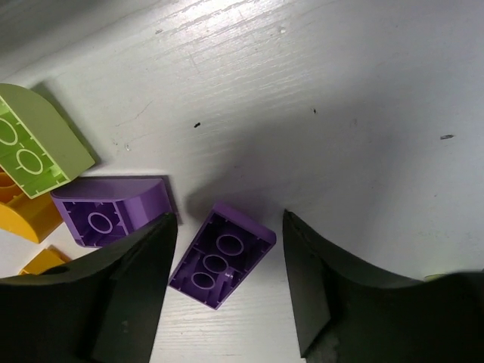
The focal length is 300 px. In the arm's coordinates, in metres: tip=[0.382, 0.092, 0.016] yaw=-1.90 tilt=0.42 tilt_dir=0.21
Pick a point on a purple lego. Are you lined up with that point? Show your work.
Purple lego: pixel (231, 243)
Going straight down, the gripper lands at: (229, 218)
Gap right in the image ≈ 0.004 m
Gap up in the image ≈ -0.005 m
Image right, in the arm's axes = (cos(yaw), sin(yaw)) = (cos(-1.90), sin(-1.90)) = (-0.323, -0.946)
Image up, in the arm's axes = (-sin(yaw), cos(yaw)) = (0.946, -0.323)
Move = gap right × image right + gap up × image up = 0.004 × (-0.323, -0.946) + (-0.005) × (0.946, -0.323) = (-0.006, -0.002) m
Target = tip + move = (0.382, 0.092) + (-0.006, -0.002) = (0.376, 0.090) m
Length of the move = √((-0.006)² + (-0.002)²) = 0.006 m
Lined up (within 0.02 m)? 0.006 < 0.02, so yes
